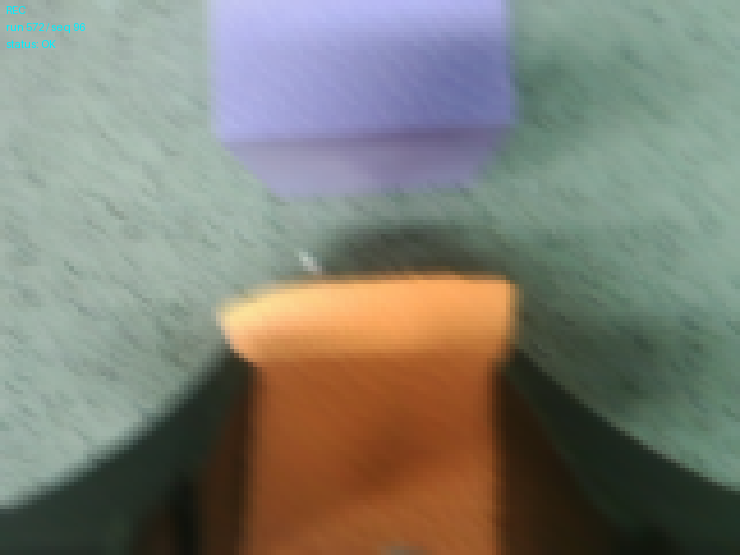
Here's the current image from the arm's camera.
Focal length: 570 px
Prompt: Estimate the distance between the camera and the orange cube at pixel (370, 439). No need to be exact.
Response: 0.10 meters

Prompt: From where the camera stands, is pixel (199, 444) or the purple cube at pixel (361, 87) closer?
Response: Pixel (199, 444)

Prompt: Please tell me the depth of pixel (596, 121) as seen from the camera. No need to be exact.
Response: 0.17 meters

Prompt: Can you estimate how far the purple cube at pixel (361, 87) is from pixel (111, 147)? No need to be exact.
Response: 0.10 meters

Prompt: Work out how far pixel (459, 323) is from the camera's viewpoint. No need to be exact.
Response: 0.10 meters

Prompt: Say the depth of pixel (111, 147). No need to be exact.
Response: 0.18 meters

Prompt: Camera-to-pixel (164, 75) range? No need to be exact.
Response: 0.18 meters

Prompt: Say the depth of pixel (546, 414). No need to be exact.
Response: 0.09 meters

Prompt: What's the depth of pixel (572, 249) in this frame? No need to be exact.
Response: 0.17 meters

